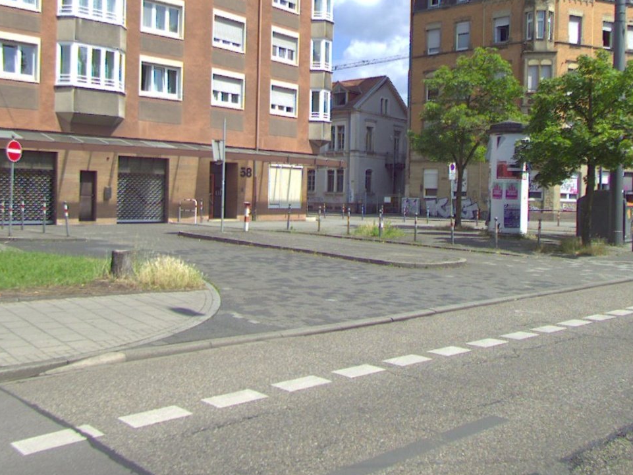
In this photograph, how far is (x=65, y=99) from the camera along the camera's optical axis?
24.9 metres

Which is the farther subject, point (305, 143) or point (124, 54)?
point (305, 143)

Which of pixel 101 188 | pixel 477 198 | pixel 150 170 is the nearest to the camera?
pixel 101 188

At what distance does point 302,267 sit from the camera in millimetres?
14017

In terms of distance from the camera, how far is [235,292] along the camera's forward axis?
10512 millimetres

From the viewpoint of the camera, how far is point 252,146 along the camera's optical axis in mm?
32226

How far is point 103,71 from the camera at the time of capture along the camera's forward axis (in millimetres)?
25722

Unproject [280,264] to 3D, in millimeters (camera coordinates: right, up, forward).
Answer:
(-800, -568, 14531)

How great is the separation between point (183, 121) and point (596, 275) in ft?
64.0

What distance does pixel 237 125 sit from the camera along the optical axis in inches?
1238

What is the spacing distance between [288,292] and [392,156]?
157 feet

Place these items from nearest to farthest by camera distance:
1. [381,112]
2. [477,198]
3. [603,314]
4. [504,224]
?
1. [603,314]
2. [504,224]
3. [477,198]
4. [381,112]

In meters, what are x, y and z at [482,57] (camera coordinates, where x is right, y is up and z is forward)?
(6.93, 7.28, 27.64)

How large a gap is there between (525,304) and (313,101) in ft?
96.0

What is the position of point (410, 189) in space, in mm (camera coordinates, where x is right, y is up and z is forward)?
(7079, 3573, 50488)

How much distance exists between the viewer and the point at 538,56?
43.7m

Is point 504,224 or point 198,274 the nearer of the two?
point 198,274

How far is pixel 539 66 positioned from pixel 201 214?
87.1 ft

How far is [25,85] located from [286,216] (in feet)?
48.8

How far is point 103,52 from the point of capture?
25.7 m

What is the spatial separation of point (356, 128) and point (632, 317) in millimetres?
45059

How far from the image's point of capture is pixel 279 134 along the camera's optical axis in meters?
33.7
